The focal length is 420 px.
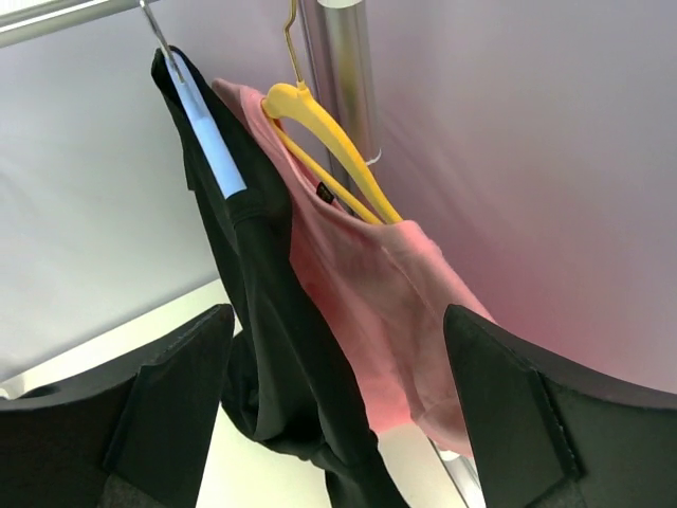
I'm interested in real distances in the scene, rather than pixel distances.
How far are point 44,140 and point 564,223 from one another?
1.537 feet

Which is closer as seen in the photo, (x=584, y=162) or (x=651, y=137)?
(x=651, y=137)

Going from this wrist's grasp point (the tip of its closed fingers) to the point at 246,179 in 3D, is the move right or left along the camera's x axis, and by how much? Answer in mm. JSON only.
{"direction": "left", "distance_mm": 45}

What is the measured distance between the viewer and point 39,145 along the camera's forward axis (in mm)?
407

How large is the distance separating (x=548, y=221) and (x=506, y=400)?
0.209m

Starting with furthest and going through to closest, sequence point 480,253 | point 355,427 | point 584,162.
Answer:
point 480,253 > point 584,162 > point 355,427

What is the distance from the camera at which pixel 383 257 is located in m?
0.265

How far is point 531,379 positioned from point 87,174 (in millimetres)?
505

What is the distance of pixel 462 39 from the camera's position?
0.840 ft

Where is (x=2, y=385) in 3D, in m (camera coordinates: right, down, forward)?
(-0.523, 0.196, 0.631)

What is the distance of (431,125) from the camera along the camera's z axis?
0.334 meters

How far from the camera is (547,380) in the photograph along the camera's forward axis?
0.079m

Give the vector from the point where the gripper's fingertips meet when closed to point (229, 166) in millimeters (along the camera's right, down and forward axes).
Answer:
(-53, -63, 49)

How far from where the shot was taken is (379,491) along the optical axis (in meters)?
0.177

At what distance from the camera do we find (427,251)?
219 mm

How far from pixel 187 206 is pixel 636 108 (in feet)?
1.656

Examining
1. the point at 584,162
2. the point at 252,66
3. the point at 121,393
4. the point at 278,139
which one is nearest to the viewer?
the point at 121,393

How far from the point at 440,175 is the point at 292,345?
0.783ft

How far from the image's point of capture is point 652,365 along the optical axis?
9.98 inches

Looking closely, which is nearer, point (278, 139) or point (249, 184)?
point (249, 184)

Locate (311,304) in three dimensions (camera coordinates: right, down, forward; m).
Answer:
(-0.014, 0.021, 0.188)

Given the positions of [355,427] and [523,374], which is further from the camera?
[355,427]

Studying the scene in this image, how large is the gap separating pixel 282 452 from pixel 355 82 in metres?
0.361

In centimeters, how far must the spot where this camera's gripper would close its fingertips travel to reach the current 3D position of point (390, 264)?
11.8

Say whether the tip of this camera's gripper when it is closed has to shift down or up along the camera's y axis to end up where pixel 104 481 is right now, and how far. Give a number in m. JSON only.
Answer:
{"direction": "down", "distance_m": 0.018}

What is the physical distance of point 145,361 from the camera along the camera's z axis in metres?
0.091

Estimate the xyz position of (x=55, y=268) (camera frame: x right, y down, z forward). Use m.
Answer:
(-0.371, 0.013, 0.530)
